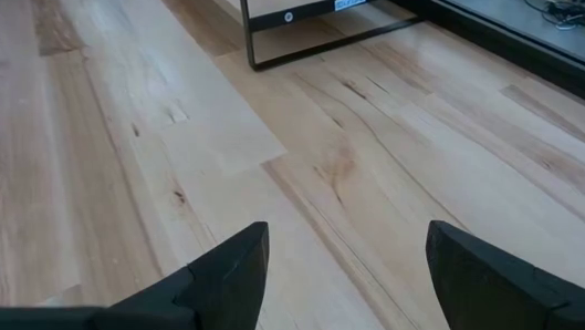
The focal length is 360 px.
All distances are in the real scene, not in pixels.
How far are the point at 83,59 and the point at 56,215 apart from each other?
0.191m

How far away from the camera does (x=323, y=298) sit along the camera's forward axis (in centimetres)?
16.6

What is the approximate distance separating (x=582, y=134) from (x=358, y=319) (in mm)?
212

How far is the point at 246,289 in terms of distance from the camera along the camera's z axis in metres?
0.082

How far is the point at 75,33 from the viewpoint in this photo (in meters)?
0.382

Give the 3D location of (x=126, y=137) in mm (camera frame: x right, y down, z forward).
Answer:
(-116, -19, 259)

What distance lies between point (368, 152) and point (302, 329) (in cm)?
12.3

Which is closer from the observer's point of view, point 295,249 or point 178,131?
point 295,249

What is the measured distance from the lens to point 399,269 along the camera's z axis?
0.571 feet

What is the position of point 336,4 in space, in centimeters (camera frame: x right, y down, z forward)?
(3.9, -13.9, 31.3)

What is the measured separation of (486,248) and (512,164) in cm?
17.2

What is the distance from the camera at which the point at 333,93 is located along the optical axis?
287 mm

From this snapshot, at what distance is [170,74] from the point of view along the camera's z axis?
0.317 metres

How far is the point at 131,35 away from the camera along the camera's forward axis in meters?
0.374

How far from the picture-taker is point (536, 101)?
26.9 cm

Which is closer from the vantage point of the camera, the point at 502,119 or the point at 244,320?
the point at 244,320

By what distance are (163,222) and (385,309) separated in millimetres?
127

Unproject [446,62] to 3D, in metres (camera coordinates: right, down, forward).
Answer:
(0.138, -0.092, 0.316)

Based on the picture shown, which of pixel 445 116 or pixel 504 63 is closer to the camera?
pixel 445 116

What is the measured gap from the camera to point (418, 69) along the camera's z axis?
309 millimetres

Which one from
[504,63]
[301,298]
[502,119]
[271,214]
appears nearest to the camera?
[301,298]

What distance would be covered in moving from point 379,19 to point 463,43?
90 millimetres

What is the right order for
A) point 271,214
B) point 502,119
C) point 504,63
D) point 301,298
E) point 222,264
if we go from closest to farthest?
point 222,264, point 301,298, point 271,214, point 502,119, point 504,63
